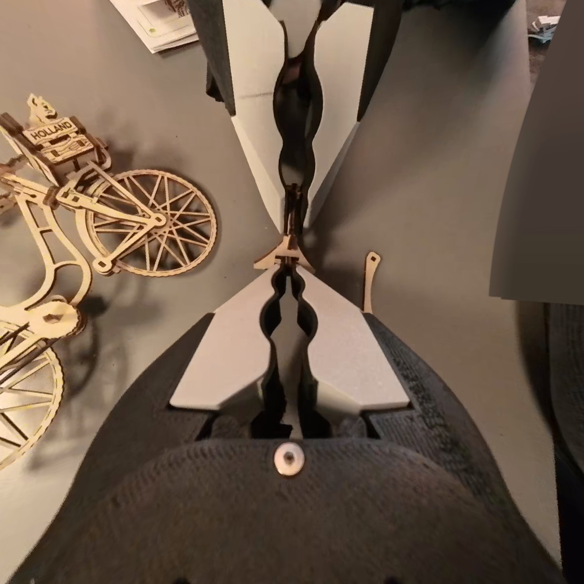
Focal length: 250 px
1. Range to the smooth matt grey table seen at x=151, y=104? Use centimetres. A rough figure will do. Spell it out.
seventeen centimetres
2. Depth estimate for the wooden bicycle model seen at x=104, y=215, please. Use centimetres. A rough figure will do. Spell it out.
thirteen centimetres
3. Determine the additional camera distance of pixel x=360, y=190 over pixel x=173, y=286. Use centimetres. A rough figure will do. Spell it out.
three centimetres
4. Give the depth of the loose curved strip seen at x=369, y=281 relative to the camera. Use centimetres. A rough figure will do. Spell it out.
sixteen centimetres
5. Would you say pixel x=307, y=467 sits under 2.7 centimetres away from the camera?
no
6. Now find how far the wooden bicycle model seen at x=104, y=215 is from the loose curved strip seen at x=369, y=281. Use centimetres. A rough figure will do. Spell it out.
sixteen centimetres
